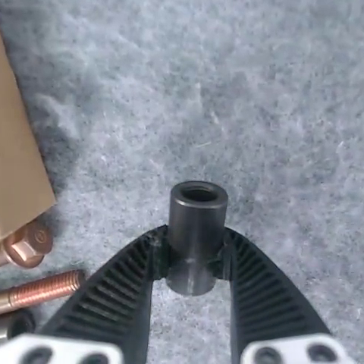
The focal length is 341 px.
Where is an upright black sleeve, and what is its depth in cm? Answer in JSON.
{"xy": [197, 215], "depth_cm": 10.5}
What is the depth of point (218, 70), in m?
0.129
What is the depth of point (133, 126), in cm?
13.6
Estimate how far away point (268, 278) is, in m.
0.098
